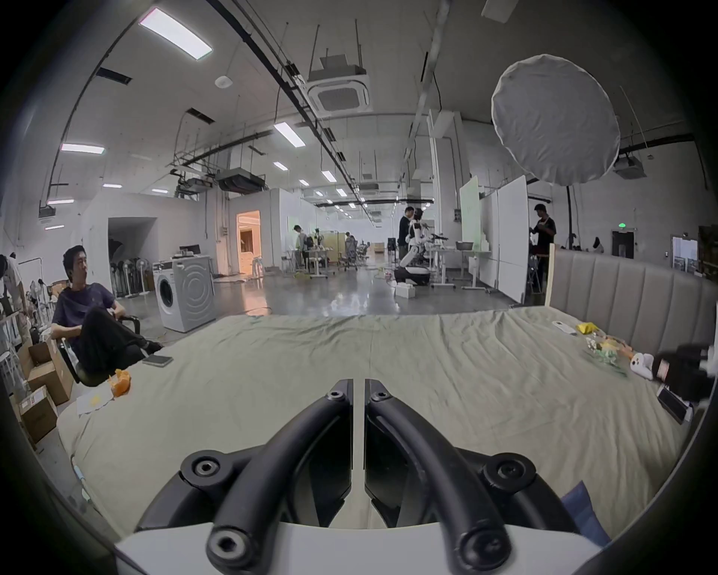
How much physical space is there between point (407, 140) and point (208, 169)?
673.5 cm

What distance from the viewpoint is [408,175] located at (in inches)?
272.74

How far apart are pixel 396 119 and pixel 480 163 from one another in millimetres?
3021

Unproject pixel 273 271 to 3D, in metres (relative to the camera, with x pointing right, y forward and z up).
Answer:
(-2.871, 6.729, 0.539)

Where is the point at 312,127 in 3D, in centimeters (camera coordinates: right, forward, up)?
(-104.7, 378.1, 355.8)

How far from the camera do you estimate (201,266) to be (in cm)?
211.6

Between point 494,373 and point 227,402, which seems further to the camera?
point 494,373

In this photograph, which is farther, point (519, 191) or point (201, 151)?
point (201, 151)

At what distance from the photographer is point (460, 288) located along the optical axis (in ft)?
12.394

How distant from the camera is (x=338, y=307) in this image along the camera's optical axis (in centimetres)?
305.4

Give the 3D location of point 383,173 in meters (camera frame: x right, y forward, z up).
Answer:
(0.943, 7.527, 4.490)

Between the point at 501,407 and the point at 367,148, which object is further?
the point at 367,148

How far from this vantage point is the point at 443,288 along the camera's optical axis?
3.837m

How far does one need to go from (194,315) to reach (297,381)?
2286 mm

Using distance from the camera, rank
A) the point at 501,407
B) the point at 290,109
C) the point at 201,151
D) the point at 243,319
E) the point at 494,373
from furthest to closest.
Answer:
the point at 201,151 > the point at 290,109 > the point at 243,319 > the point at 494,373 > the point at 501,407

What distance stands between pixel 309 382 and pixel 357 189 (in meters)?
8.027

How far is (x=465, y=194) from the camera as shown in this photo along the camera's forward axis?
3.912m

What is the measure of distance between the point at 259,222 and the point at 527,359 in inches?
306.91

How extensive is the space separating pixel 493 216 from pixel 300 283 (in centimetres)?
441.6

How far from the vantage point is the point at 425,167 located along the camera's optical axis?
20.939 feet

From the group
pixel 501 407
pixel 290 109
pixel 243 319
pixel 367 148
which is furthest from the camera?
pixel 367 148

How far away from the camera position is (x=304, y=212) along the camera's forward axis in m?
7.657

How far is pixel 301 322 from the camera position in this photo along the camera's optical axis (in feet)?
3.268
